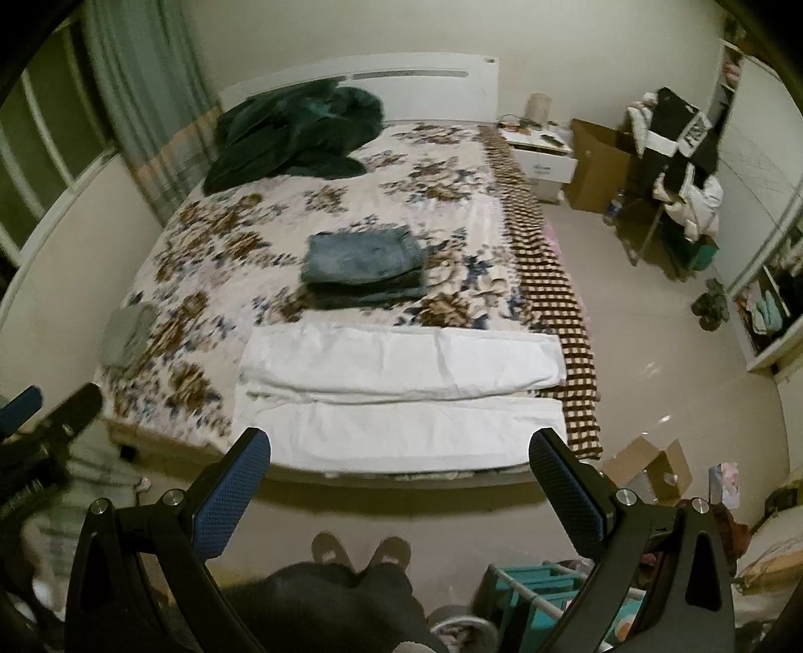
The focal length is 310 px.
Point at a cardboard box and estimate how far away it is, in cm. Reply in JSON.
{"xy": [642, 468], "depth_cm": 92.2}
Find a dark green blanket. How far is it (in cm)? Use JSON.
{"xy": [305, 130], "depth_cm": 115.6}
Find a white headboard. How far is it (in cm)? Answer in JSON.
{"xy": [416, 85], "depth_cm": 149.6}
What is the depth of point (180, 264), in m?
1.040
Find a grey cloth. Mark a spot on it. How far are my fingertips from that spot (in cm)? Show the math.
Where the fingertips would meet: at (404, 426), depth: about 12.9 cm
Grey cloth: at (377, 266), depth: about 81.1 cm
Ahead = object depth - fingertip depth = 81.1 - 12.9 = 68.2 cm
Right of the fingertips: about -6.5 cm
Down from the fingertips: about -23.6 cm
Distance = sqrt(ahead^2 + right^2 + down^2) = sqrt(68.2^2 + (-6.5)^2 + (-23.6)^2) = 72.5 cm
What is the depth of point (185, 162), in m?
1.393
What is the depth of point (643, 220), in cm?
183.8
